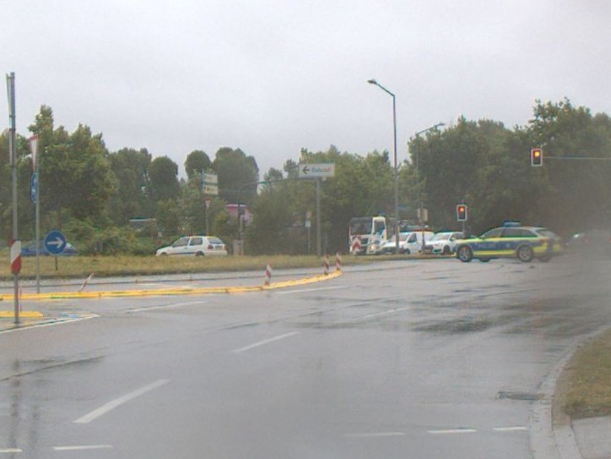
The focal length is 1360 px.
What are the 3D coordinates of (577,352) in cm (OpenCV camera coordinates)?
(303, 130, 1535)

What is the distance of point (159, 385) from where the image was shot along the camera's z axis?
13.1 metres

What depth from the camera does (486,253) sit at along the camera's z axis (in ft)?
193

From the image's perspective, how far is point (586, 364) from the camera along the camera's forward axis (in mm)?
13854

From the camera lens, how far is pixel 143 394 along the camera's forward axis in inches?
492

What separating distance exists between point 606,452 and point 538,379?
473 centimetres

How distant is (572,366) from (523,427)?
10.7ft

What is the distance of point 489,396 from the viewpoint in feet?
41.8

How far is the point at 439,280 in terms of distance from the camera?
33534mm

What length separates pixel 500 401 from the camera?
1256cm

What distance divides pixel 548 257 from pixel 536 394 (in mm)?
45404

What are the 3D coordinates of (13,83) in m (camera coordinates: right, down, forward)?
(-4.55, -2.17, 21.06)

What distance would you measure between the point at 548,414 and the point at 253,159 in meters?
35.1

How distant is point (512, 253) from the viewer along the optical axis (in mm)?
58294

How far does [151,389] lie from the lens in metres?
12.7

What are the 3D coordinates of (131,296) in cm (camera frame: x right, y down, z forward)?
(-363, 132, 2813)

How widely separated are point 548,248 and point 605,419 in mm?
46324
